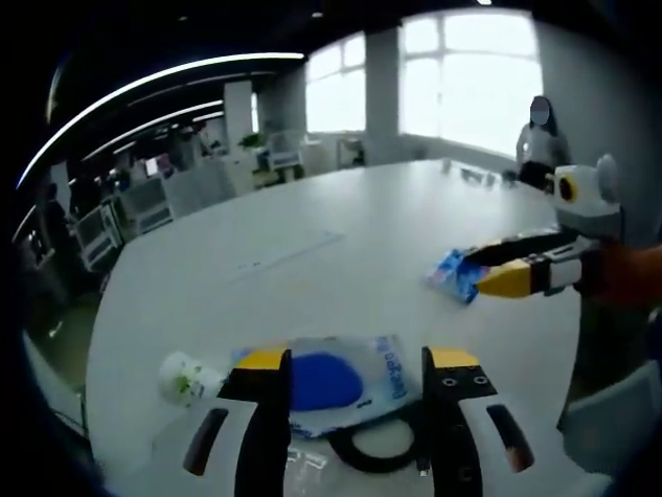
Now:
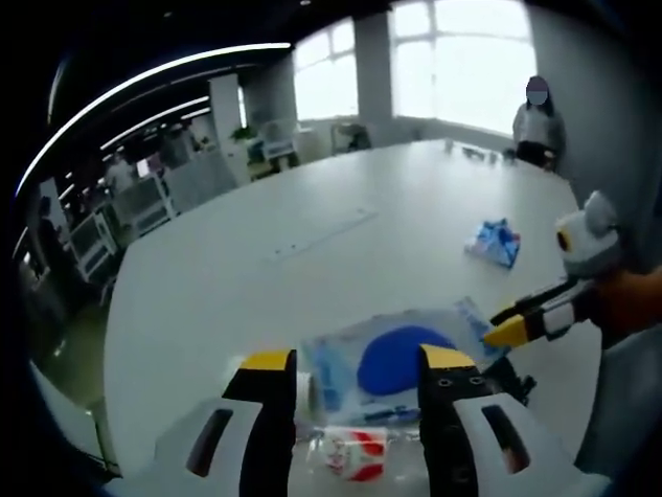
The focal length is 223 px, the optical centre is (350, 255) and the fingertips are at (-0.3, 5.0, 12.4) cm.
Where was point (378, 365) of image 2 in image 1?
[297, 383]
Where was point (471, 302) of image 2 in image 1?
[396, 339]
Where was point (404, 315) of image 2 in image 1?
[324, 341]
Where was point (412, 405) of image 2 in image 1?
[311, 426]
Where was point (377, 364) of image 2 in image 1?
[296, 382]
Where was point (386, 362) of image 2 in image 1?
[304, 382]
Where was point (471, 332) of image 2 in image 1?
[385, 369]
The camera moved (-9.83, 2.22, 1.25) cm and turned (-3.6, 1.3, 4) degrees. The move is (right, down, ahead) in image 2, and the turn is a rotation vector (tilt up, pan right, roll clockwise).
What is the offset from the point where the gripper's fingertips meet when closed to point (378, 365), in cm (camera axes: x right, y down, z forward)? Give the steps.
Match in image 1: (297, 383)
Lens distortion: too large to triangulate
Depth by eye ~ 21.7 cm
Right of the camera ~ 2.9 cm
Down from the camera ~ 11.7 cm
Offset = (right, down, depth) - fingertips = (2.9, 11.7, 21.7) - (-0.3, 5.0, 12.4) = (3.2, 6.7, 9.3) cm
Between the fingers? no
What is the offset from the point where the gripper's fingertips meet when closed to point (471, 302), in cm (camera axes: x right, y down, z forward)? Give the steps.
Match in image 1: (396, 339)
Lens distortion: too large to triangulate
Depth by eye ~ 25.5 cm
Right of the camera ~ 15.6 cm
Down from the camera ~ 6.1 cm
Offset = (right, down, depth) - fingertips = (15.6, 6.1, 25.5) - (-0.3, 5.0, 12.4) = (15.9, 1.1, 13.1) cm
Between the fingers? no
